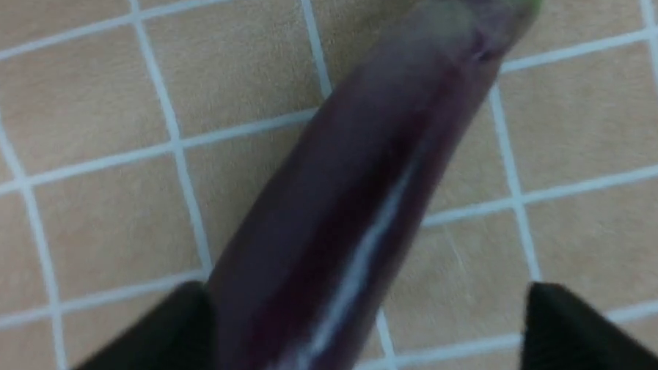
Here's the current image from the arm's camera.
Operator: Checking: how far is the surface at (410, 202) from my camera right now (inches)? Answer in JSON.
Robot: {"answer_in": 6.1}
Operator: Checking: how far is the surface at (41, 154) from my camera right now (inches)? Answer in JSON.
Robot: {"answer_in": 8.4}
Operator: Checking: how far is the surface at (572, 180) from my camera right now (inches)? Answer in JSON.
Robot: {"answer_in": 7.9}
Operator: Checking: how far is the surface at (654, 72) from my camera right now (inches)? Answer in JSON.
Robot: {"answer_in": 7.8}
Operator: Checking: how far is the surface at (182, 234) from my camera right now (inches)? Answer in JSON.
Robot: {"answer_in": 8.3}
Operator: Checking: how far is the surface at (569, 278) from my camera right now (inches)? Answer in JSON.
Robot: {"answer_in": 8.0}
